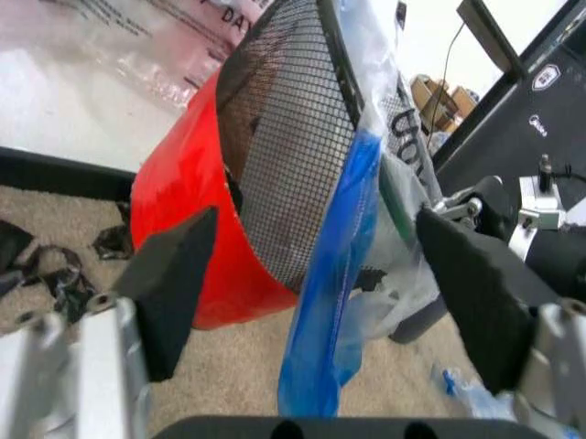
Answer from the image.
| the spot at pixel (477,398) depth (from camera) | 74.8 cm |
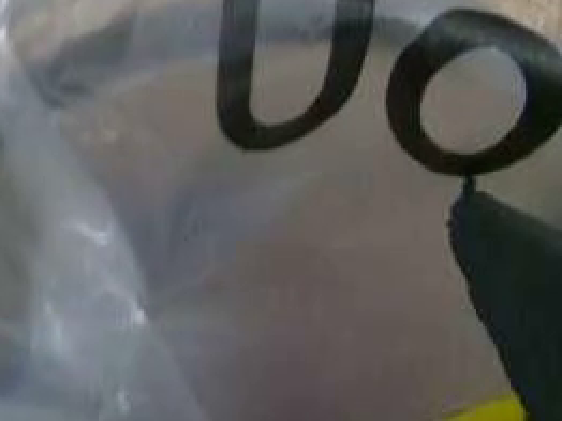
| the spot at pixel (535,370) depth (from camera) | 11.2 cm |
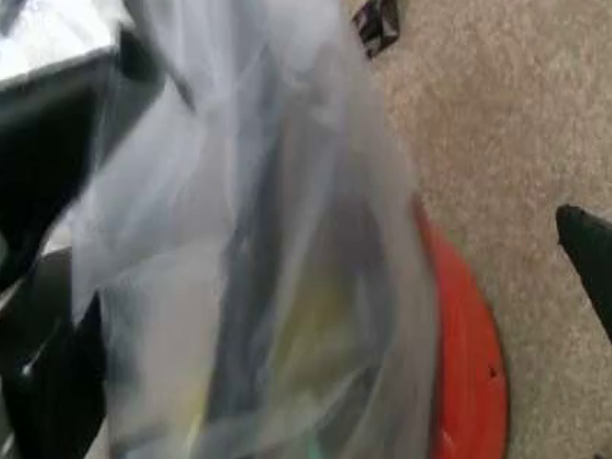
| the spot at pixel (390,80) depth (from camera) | 40.3 cm |
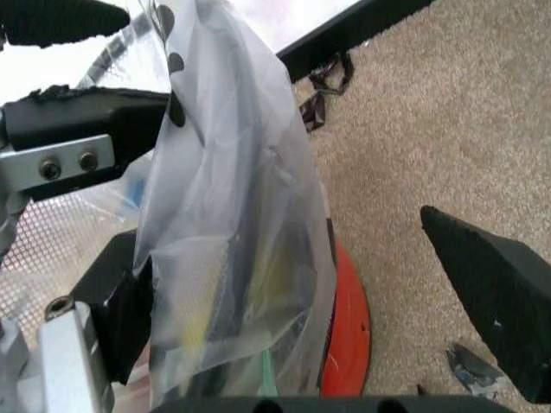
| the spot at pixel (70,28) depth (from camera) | 16.2 cm |
